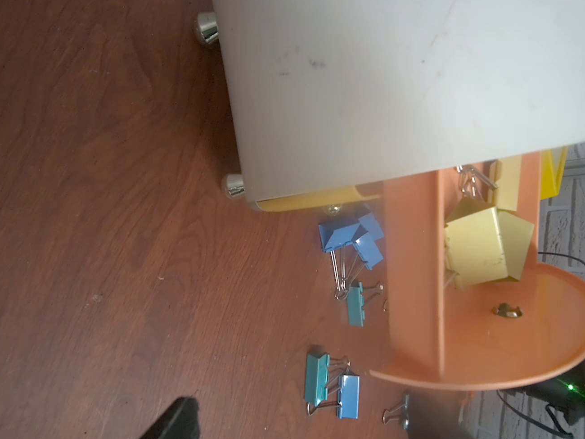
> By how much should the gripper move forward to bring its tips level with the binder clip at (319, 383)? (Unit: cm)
The approach-axis offset between the TCP and the binder clip at (319, 383) is 18.1 cm.
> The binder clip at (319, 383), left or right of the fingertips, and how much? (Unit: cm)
To line the gripper up with the binder clip at (319, 383), it needs to move 1.6 cm to the right.
